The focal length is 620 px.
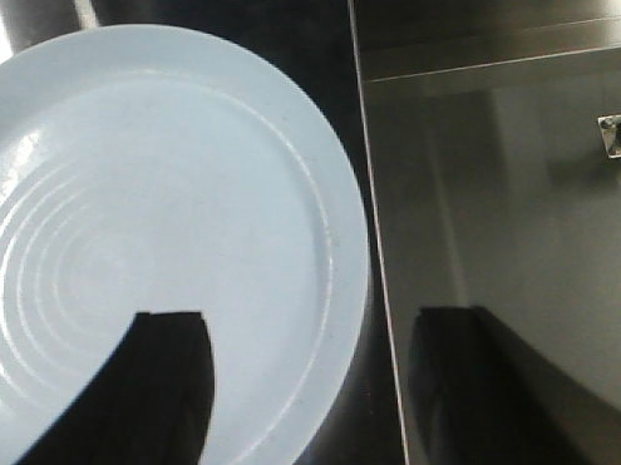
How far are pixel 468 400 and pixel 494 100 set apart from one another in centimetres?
111.7

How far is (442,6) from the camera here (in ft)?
2.373

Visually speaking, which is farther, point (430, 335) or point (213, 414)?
point (213, 414)

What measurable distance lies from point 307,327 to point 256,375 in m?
0.023

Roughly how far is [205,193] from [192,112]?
34mm

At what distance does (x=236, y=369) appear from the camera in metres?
0.208

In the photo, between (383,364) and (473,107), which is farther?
(473,107)

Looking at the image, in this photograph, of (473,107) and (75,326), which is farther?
(473,107)

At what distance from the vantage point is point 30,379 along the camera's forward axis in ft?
0.708

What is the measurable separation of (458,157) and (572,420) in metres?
1.060

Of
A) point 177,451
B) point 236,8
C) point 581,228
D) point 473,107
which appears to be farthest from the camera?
point 473,107

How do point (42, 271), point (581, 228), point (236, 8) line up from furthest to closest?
point (581, 228) > point (236, 8) > point (42, 271)

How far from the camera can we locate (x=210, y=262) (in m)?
0.221

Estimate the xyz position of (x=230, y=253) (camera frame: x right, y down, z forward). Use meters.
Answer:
(-0.028, 0.008, 0.220)

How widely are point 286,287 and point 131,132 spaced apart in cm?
8.8

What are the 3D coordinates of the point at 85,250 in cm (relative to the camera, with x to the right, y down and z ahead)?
(-8.2, 0.6, 22.8)

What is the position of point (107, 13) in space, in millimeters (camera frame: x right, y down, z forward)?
(-88, -95, 264)

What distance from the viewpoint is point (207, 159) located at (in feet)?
0.761

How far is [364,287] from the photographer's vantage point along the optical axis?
20.1cm

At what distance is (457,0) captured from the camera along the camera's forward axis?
723 mm

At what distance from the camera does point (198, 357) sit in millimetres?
102

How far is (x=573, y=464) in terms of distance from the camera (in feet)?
0.238

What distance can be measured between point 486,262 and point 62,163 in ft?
2.901
